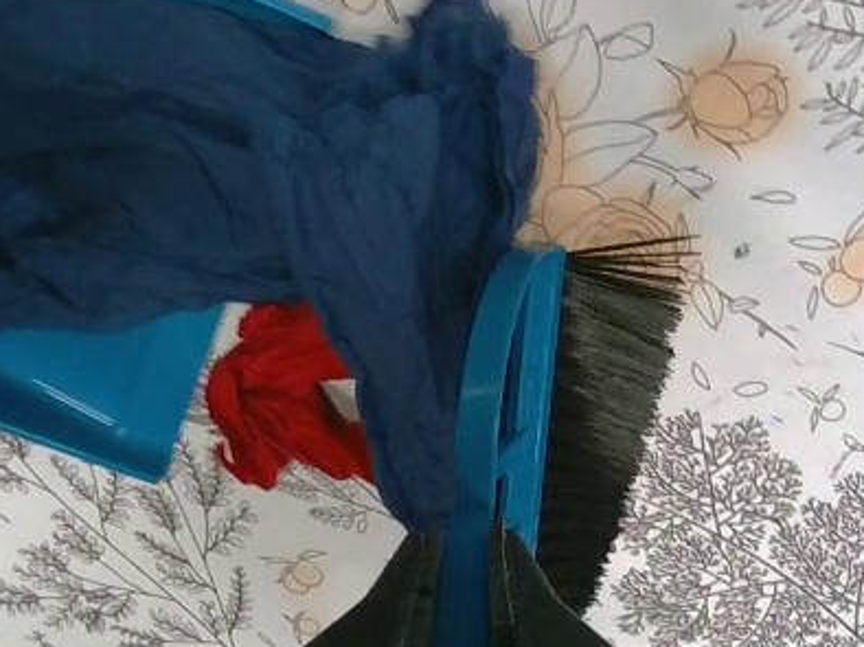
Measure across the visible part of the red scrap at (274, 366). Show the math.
Real size ~ 4.2 cm
Opposite edges: (262, 306), (295, 463)
Size in the image = sqrt((295 - 262)**2 + (463 - 306)**2) = 160 px
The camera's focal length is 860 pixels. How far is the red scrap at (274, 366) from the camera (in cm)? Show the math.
Distance from the camera = focal length * real size / size in the image = 860 * 4.2 / 160 = 22.6 cm
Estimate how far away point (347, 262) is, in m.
0.18
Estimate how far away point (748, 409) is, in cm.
20.5
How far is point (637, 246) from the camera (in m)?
0.19
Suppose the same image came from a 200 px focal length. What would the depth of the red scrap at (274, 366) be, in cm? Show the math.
Distance from the camera = focal length * real size / size in the image = 200 * 4.2 / 160 = 5.2 cm
